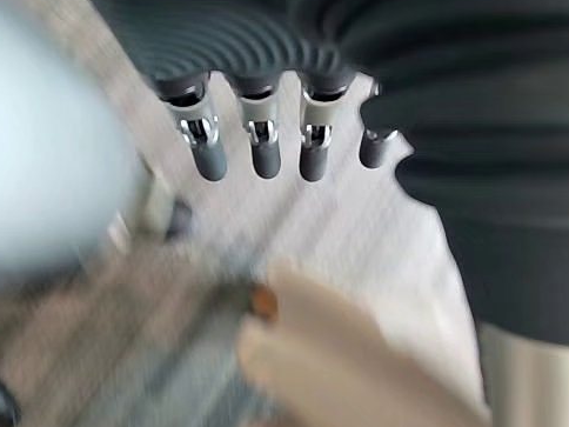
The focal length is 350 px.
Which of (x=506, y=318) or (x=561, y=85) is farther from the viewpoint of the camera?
(x=506, y=318)

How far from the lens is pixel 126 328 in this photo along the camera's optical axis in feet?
1.677

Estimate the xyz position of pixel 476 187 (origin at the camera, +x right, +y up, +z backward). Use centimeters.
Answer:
(3.3, 0.5, -6.2)

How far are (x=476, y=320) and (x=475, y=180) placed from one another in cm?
3.8

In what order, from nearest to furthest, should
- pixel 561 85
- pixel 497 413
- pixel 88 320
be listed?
pixel 561 85, pixel 497 413, pixel 88 320

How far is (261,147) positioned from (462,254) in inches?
4.64

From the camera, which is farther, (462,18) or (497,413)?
(497,413)

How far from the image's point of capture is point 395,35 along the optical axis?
0.057 m

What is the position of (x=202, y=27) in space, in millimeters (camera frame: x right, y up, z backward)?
(-18, 42, -78)

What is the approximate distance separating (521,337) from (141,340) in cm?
53.7

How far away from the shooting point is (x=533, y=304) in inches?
2.73

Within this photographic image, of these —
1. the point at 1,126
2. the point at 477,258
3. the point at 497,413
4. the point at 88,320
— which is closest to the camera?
the point at 477,258

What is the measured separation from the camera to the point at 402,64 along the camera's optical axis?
0.198 feet

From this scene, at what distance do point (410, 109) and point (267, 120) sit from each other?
3.98 inches

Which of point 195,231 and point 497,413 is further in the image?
point 195,231

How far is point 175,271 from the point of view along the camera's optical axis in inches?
21.08

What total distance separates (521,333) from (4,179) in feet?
0.575

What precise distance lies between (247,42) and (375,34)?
0.113ft

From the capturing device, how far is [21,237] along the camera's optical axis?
6.17 inches

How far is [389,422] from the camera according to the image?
0.740 feet

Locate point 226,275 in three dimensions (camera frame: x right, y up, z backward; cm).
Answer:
(-9.3, -9.9, -56.8)

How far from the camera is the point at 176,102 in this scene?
123 millimetres

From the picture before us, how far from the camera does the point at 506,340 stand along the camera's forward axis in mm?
79
